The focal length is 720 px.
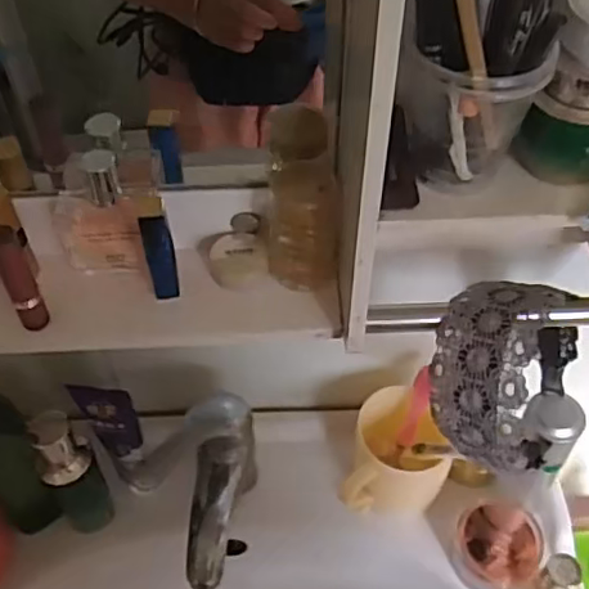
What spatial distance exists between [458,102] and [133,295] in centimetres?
26.5

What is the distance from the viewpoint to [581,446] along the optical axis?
1.034 meters

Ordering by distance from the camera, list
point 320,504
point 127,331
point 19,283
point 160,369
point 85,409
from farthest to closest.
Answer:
point 320,504 → point 160,369 → point 85,409 → point 127,331 → point 19,283

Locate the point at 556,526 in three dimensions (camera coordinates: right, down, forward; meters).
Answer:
(0.228, 0.202, 0.645)

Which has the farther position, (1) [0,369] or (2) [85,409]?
(1) [0,369]

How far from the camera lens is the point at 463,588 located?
25.06 inches

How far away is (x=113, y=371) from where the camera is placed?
647 mm

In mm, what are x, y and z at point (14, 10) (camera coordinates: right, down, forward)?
(-690, -700, 1728)

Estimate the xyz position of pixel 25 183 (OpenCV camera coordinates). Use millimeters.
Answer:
(-190, -79, 501)

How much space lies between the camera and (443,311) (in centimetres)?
46.3

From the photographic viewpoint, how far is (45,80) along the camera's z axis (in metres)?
1.884

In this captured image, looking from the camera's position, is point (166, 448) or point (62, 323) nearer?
point (62, 323)

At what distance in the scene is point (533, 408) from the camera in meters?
0.556

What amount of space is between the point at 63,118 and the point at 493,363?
179.7 cm

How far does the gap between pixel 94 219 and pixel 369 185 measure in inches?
8.42

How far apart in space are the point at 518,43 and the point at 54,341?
35.4 cm

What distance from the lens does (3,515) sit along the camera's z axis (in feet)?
2.039

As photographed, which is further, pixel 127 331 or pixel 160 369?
pixel 160 369

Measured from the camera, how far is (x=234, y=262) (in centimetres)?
49.7

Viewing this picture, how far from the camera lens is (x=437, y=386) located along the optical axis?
1.490 ft

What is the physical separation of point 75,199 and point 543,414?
1.237 ft

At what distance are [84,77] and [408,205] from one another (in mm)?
1747

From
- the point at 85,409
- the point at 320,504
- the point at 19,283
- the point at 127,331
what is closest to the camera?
the point at 19,283
